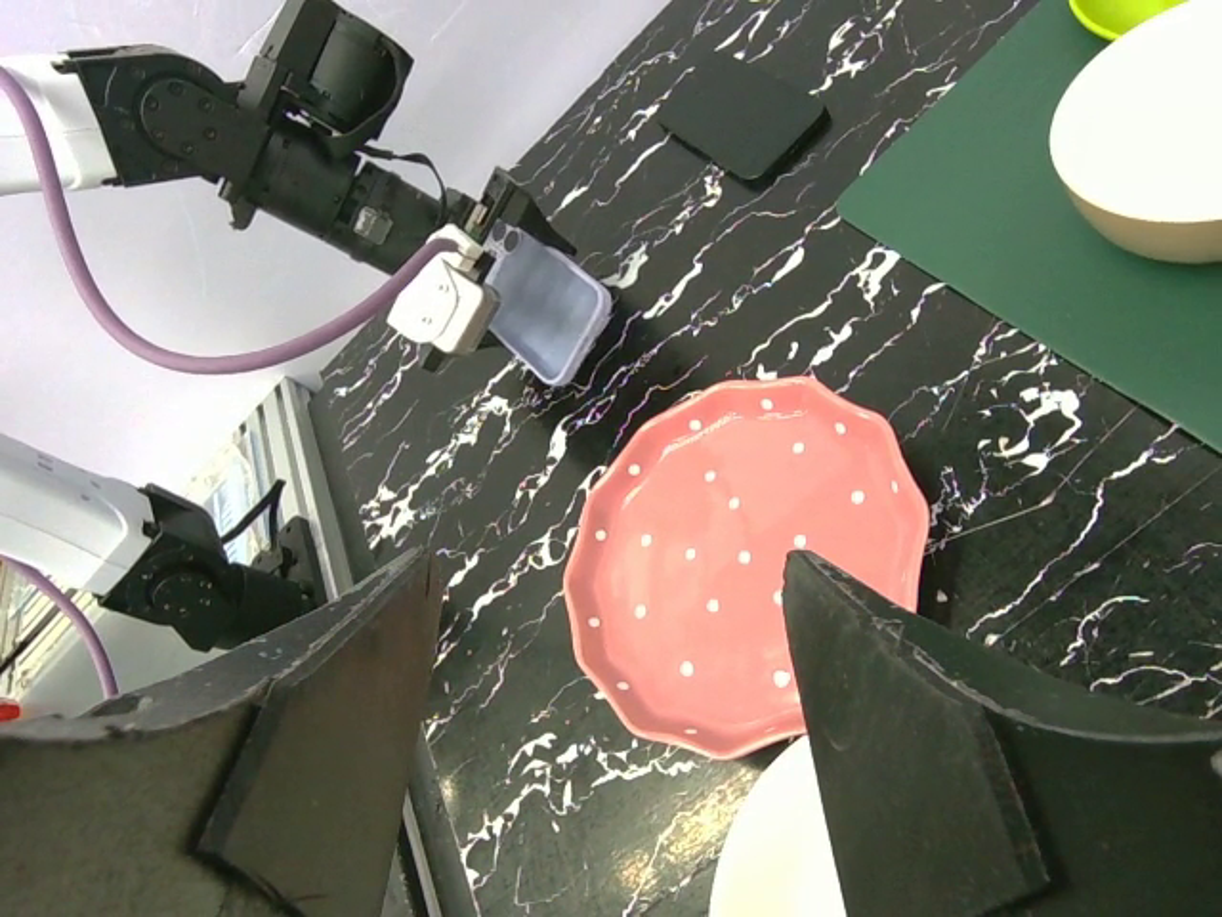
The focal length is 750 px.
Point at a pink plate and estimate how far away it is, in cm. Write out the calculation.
Pixel: (753, 472)
Edges: (611, 702), (872, 413)
Size in the image = sqrt((872 - 611)**2 + (702 - 413)**2) = 389 px
Actual size ~ 19.1 cm
Distance = focal length * actual size / size in the image = 750 * 19.1 / 389 = 36.8 cm
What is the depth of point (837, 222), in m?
0.450
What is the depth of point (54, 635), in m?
0.849
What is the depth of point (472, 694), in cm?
45.8
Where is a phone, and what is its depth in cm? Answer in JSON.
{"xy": [739, 115], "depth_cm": 53.5}
